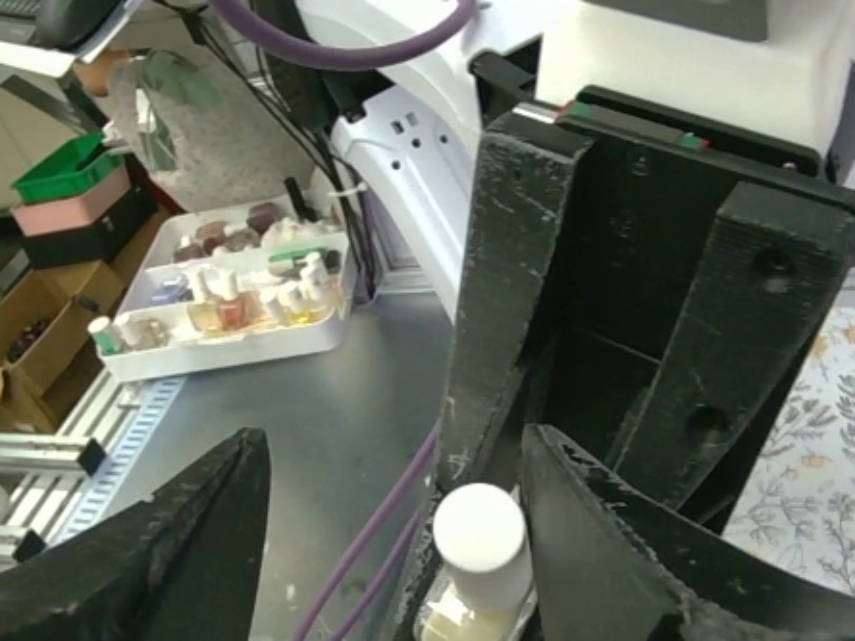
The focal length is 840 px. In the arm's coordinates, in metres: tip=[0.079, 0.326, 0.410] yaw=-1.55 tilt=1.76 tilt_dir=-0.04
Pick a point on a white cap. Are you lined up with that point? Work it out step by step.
White cap: pixel (478, 522)
Going straight down, the gripper lands at: (450, 561)
Offset right in the image ~ 0.013 m
Offset up in the image ~ -0.015 m, ignoring height (the point only appears above the landing spot because of the viewpoint)
Image right, in the arm's axes = (cos(yaw), sin(yaw)) = (cos(-1.55), sin(-1.55)) = (0.021, -1.000)
Image up, in the arm's axes = (-sin(yaw), cos(yaw)) = (1.000, 0.021)
Move = offset right * image right + offset up * image up = 0.013 * (0.021, -1.000) + (-0.015) * (1.000, 0.021) = (-0.015, -0.013) m
Target = tip + move = (0.079, 0.326) + (-0.015, -0.013) = (0.064, 0.313) m
Length of the move = sqrt((-0.015)**2 + (-0.013)**2) = 0.01985 m
Lined up (within 0.02 m)? 0.01985 < 0.02, so yes
